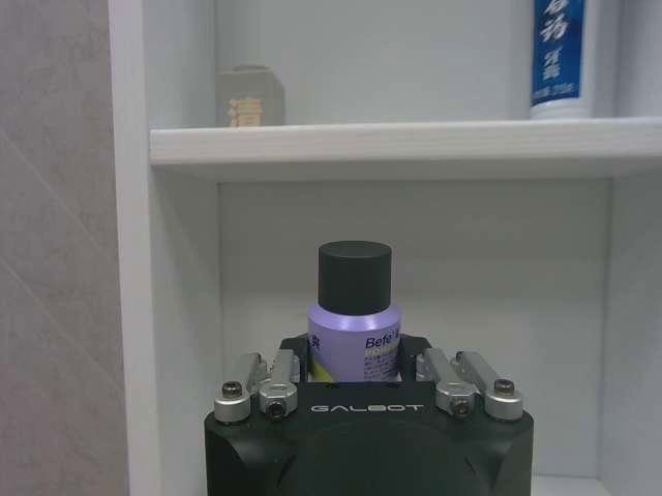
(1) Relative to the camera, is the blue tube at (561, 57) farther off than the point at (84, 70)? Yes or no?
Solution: No.
